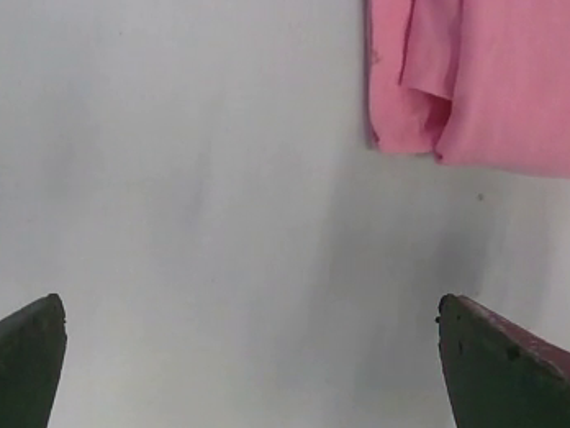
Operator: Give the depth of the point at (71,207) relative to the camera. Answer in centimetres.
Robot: 22.0
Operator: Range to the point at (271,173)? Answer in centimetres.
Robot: 26.6
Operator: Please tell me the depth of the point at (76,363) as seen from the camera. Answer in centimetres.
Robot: 22.7
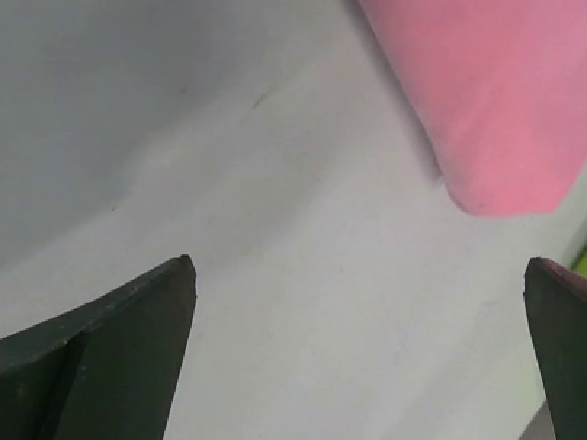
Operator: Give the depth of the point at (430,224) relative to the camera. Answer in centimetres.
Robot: 29.2
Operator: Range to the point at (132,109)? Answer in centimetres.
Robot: 16.9
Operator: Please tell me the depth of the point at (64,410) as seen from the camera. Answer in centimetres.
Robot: 9.0
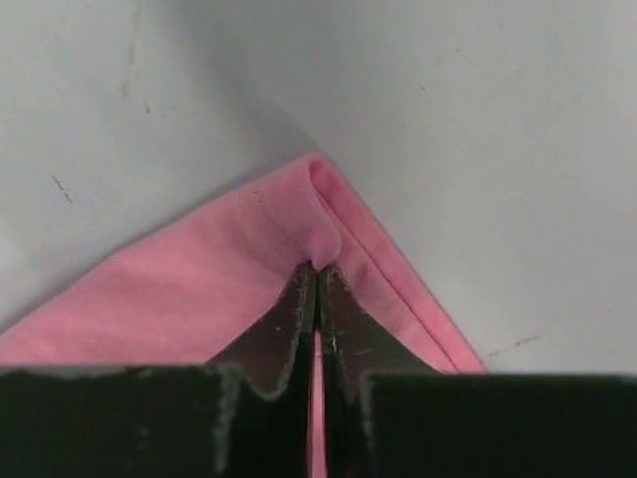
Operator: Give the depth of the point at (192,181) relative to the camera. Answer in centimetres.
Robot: 14.8
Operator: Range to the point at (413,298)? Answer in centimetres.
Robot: 14.9
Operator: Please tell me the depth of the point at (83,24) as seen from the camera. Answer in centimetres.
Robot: 13.6
